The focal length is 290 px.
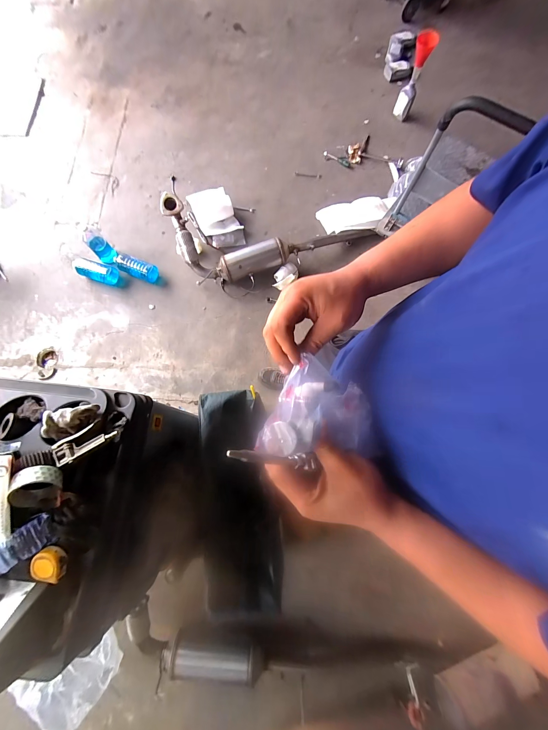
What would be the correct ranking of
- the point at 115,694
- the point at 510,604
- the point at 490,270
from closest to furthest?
1. the point at 490,270
2. the point at 510,604
3. the point at 115,694

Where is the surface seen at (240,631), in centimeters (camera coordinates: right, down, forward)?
(-13.0, 104.8, 112.4)

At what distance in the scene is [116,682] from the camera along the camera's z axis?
113.0 centimetres

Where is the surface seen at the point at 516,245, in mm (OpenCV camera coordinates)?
(183, -90, 216)

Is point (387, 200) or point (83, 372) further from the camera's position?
point (387, 200)

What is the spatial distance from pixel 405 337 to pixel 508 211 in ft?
0.432

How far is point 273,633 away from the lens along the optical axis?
114.8cm

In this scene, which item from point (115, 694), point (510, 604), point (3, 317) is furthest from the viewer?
point (3, 317)

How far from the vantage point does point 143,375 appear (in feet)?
4.703

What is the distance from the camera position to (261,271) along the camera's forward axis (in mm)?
1476

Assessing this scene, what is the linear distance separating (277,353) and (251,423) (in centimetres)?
66.9

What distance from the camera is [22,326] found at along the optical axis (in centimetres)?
155.5

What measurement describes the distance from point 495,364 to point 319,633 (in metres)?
1.467

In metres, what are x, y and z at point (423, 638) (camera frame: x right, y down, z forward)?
(0.635, 1.165, 1.215)

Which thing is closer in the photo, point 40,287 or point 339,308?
point 339,308

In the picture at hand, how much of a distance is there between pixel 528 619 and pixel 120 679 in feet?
5.154

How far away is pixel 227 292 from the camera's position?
1.504 metres

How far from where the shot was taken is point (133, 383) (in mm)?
1414

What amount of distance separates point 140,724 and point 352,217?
2.408 metres

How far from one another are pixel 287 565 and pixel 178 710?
0.615 meters

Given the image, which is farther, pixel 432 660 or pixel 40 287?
pixel 40 287

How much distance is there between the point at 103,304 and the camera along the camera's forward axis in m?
1.543

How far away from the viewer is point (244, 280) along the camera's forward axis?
148.7cm
